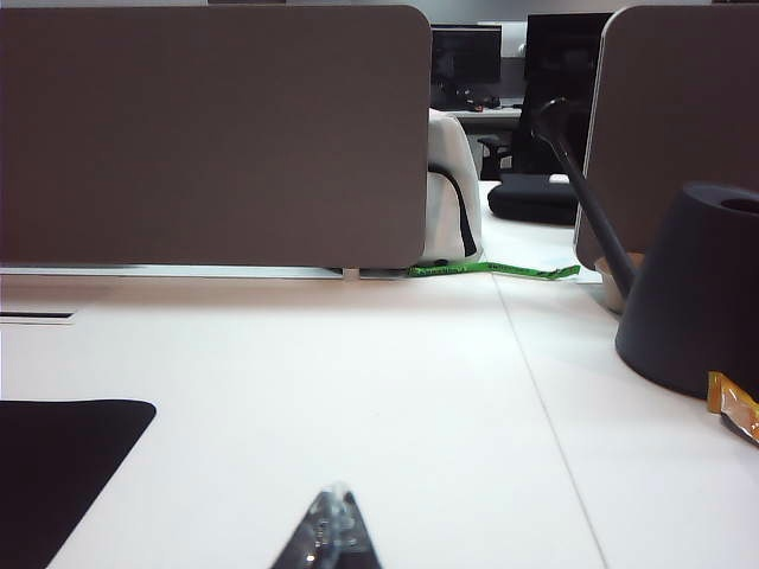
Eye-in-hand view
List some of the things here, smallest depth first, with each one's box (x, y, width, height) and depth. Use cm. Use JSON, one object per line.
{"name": "black mouse pad", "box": [0, 401, 155, 168], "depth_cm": 40.6}
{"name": "orange snack wrapper", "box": [707, 371, 52, 74], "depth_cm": 45.8}
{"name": "black watering can", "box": [534, 100, 225, 301], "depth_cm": 48.1}
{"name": "beige cup", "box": [594, 252, 50, 62], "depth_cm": 66.1}
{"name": "brown desk divider", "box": [0, 6, 430, 262], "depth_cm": 68.1}
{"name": "white backpack", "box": [417, 109, 64, 157], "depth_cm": 77.8}
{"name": "green lanyard", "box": [407, 262, 173, 18], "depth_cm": 78.7}
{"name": "black computer monitor", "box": [524, 13, 88, 68], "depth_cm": 272.4}
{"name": "black office chair", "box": [479, 14, 131, 211], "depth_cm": 272.6}
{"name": "black computer monitor", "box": [432, 25, 68, 59], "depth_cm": 361.5}

